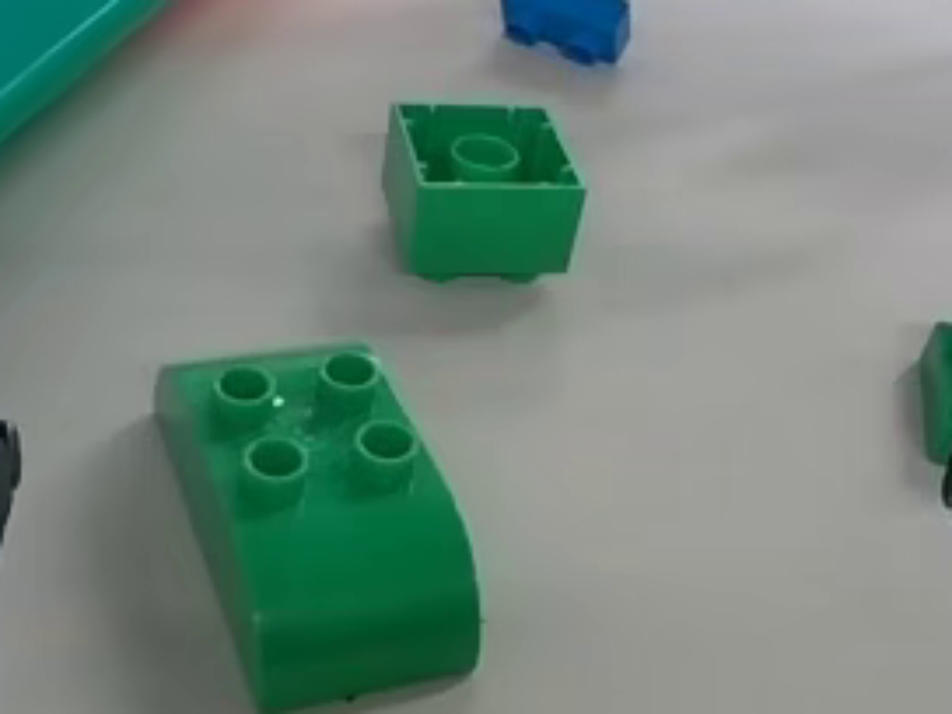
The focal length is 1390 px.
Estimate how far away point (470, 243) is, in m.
0.237
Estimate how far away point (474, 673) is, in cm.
17.6
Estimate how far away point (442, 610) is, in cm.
16.8
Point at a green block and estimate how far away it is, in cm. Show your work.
Position in the image: (323, 509)
Endpoints: (207, 558), (442, 479)
Apparent size = √((442 - 207)² + (558 - 479)²) = 248 px
True size ≈ 3.1 cm
Distance from the camera = focal length × true size / apparent size = 1390 × 3.1 / 248 = 17.4 cm
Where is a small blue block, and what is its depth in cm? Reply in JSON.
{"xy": [554, 15], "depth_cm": 30.8}
